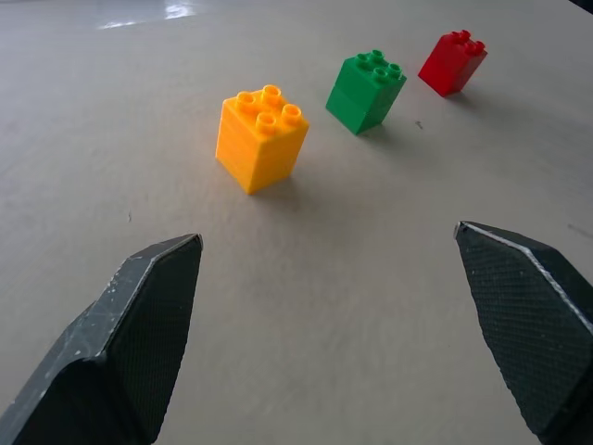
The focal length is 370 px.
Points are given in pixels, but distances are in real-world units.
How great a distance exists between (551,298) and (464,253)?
0.033 meters

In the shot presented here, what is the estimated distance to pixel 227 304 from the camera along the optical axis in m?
0.139

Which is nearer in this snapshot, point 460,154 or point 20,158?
point 20,158

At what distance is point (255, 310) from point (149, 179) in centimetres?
7.6

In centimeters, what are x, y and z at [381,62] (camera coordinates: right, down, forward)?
(5.2, -9.9, 22.3)

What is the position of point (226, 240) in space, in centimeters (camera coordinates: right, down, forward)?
(-3.0, 0.7, 15.6)

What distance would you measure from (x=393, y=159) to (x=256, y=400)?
0.156 m

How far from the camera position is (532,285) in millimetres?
71

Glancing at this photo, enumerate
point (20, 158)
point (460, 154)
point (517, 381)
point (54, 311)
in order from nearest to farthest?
point (517, 381) < point (54, 311) < point (20, 158) < point (460, 154)

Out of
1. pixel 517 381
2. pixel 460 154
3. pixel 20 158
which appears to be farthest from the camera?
pixel 460 154

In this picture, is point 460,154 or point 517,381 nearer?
point 517,381

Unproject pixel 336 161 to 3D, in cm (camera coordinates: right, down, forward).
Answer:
(2.2, -3.5, 20.5)

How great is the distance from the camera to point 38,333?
0.116m

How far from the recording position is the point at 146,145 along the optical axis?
0.571 feet

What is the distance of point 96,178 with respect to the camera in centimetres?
15.6

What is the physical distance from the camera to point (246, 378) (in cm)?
12.4

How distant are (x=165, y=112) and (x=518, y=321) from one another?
0.181m

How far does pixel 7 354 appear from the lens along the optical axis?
0.360ft

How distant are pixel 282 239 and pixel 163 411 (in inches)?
3.85

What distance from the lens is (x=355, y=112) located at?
0.730 ft

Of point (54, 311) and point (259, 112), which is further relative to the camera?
point (259, 112)

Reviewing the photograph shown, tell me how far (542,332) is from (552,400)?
0.012m

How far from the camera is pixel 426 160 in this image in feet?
0.746
